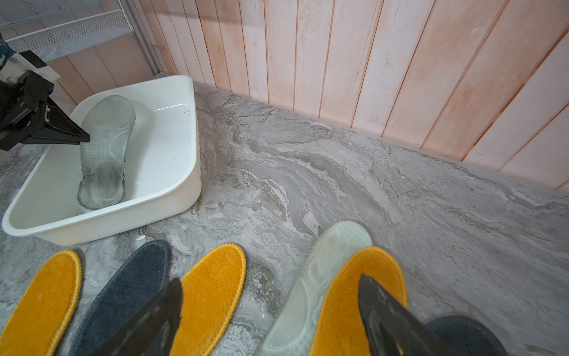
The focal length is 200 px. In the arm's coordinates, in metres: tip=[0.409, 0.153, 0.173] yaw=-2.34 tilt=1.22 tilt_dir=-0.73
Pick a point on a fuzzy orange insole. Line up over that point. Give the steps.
Fuzzy orange insole: pixel (212, 283)
Going straight down, the gripper lands at: (286, 337)
Offset right in the picture ≈ -0.089 m
Offset up in the picture ≈ 0.049 m
Picture right, in the arm's axes = (cos(yaw), sin(yaw)) = (cos(-2.34), sin(-2.34)) = (-0.696, -0.718)
Picture up, in the arm's axes = (-sin(yaw), cos(yaw)) = (0.718, -0.696)
Move = offset right × picture right + offset up × picture up = -0.089 × (-0.696, -0.718) + 0.049 × (0.718, -0.696) = (0.097, 0.030) m
Target = tip + move = (0.409, 0.153) + (0.097, 0.030) = (0.506, 0.183) m
Length of the move = √(0.097² + 0.030²) = 0.102 m
Lined up before moving (within 0.02 m)? 0.102 ≥ 0.02, so no
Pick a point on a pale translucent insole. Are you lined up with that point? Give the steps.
Pale translucent insole: pixel (109, 120)
Going straight down, the gripper lands at: (286, 337)
Offset right in the picture ≈ -0.301 m
Offset up in the picture ≈ 0.278 m
Picture right, in the arm's axes = (cos(yaw), sin(yaw)) = (cos(-2.34), sin(-2.34)) = (-0.696, -0.718)
Picture up, in the arm's axes = (-sin(yaw), cos(yaw)) = (0.718, -0.696)
Move = offset right × picture right + offset up × picture up = -0.301 × (-0.696, -0.718) + 0.278 × (0.718, -0.696) = (0.409, 0.023) m
Target = tip + move = (0.409, 0.153) + (0.409, 0.023) = (0.818, 0.176) m
Length of the move = √(0.409² + 0.023²) = 0.410 m
Lined up (within 0.02 m)? 0.410 ≥ 0.02, so no
